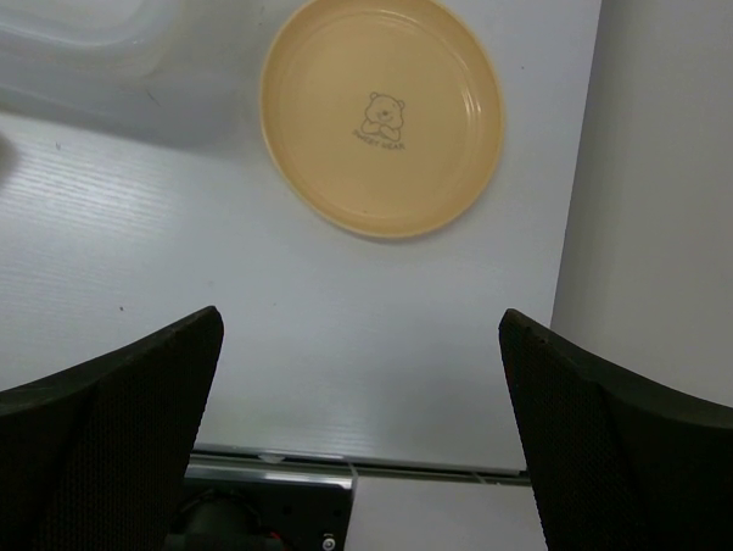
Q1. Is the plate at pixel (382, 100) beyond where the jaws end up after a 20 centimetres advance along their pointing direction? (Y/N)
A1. Y

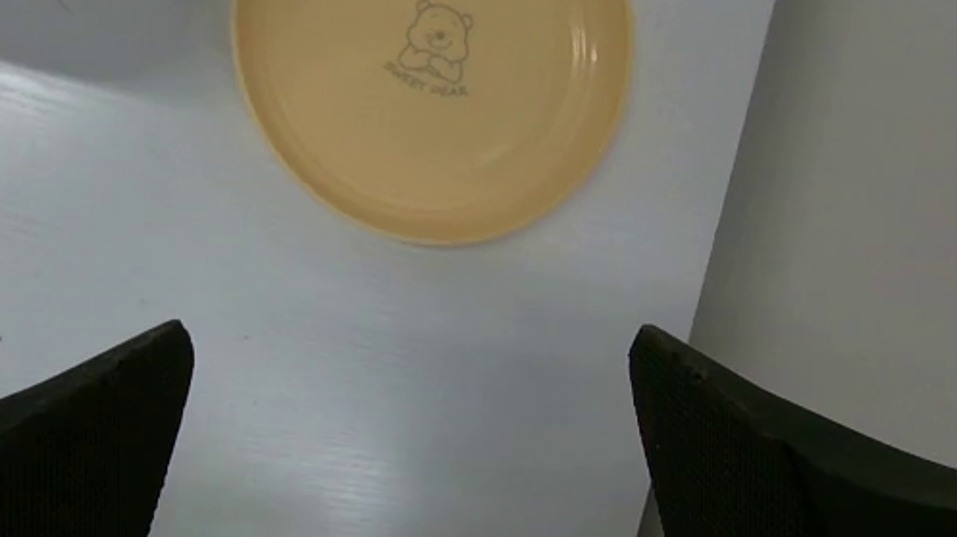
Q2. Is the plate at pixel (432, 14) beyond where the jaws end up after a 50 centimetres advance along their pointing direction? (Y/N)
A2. N

